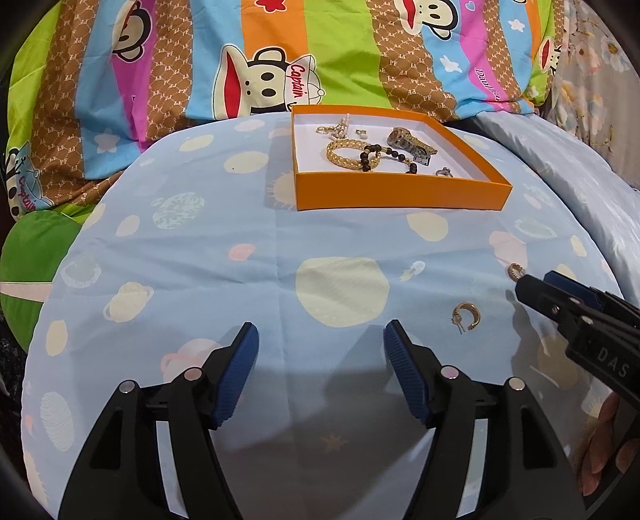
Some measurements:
In this photo, of pixel column 374, row 233 and pixel column 263, row 423, the more distant one is pixel column 374, row 233.
The range from the camera to pixel column 491, row 247 is 17 cm.
Measured from the camera, the farther of pixel column 477, row 184 and pixel column 195, row 388 is pixel column 477, row 184.
Measured in 3D, the distance from pixel column 491, row 247 to pixel column 263, row 423 is 20 cm.
For pixel column 162, row 312 versus pixel column 363, row 247, the deeper object is pixel column 363, row 247.
The real-world distance between pixel column 162, row 312 and pixel column 363, row 247 is approximately 14 cm.
From pixel column 195, row 388 to pixel column 477, row 184 it is 23 cm.
